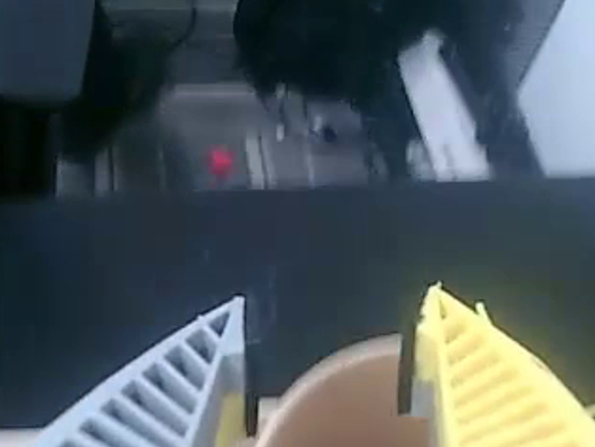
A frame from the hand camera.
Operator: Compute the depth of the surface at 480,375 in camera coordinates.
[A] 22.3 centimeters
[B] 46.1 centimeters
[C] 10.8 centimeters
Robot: [C] 10.8 centimeters
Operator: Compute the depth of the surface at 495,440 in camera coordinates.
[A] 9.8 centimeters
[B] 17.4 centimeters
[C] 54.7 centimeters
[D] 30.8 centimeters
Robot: [A] 9.8 centimeters
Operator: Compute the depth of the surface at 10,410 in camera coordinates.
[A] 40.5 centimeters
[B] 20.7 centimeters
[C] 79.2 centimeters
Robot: [A] 40.5 centimeters
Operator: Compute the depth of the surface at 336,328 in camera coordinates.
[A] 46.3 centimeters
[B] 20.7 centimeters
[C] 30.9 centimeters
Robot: [A] 46.3 centimeters
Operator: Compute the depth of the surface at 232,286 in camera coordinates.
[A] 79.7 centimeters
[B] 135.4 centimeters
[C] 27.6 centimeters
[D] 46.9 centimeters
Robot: [D] 46.9 centimeters
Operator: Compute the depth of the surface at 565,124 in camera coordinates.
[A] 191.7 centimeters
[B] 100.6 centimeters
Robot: [B] 100.6 centimeters
